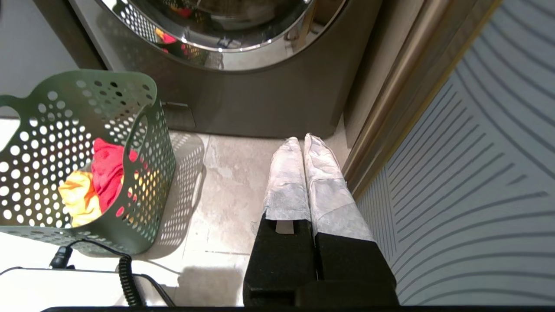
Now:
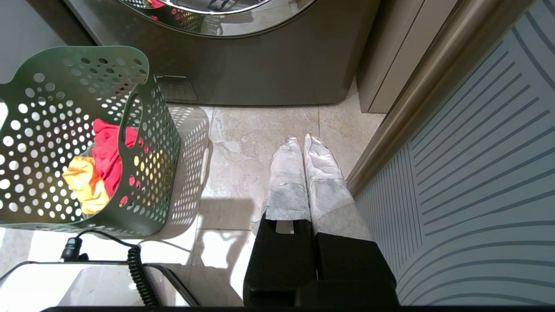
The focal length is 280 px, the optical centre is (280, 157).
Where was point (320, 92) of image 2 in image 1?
[310, 127]
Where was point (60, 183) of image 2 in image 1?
[54, 196]
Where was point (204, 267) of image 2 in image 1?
[188, 289]
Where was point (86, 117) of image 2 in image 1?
[88, 135]
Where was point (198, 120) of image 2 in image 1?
[194, 146]
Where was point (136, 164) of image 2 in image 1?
[135, 178]
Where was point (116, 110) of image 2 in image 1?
[118, 131]
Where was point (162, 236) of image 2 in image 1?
[149, 256]
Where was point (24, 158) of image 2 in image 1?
[26, 168]
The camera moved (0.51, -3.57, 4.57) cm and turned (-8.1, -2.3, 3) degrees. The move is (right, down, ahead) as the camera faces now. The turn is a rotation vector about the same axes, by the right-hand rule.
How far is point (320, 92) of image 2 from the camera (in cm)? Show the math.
Match in image 1: (310, 127)
Lens distortion: small
Without the rotation = (310, 127) rotated by (8.1, 2.3, -3) degrees = (320, 84)
Shift in y = 84 - 92 = -8 px, too small to triangulate
Depth ≈ 79.6 cm
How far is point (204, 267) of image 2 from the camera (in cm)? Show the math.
Match in image 1: (188, 289)
Lens distortion: small
Without the rotation = (188, 289) rotated by (8.1, 2.3, -3) degrees = (210, 246)
Shift in y = 246 - 267 = -21 px
Pixels from centre = 246 - 157 = 89 px
Depth = (focal length * move down - pixels from centre * move ahead) / shift = (280 * (-3.57) - 89 * 4.57) / (-21) = (-999.6 - 406.73) / (-21) = -1406.33 / (-21) = 67.0 cm
